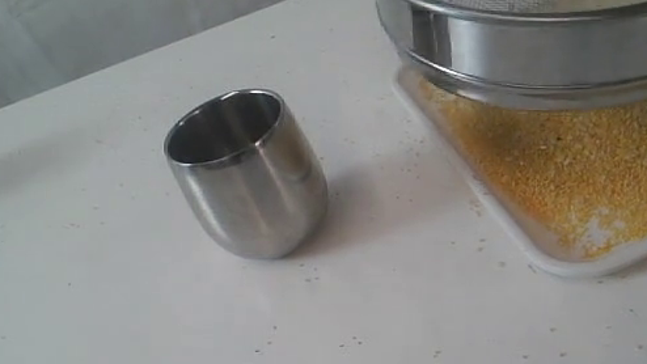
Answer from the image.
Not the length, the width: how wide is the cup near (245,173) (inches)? About 3 inches across.
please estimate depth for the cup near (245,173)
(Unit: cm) About 32 centimeters from the camera.
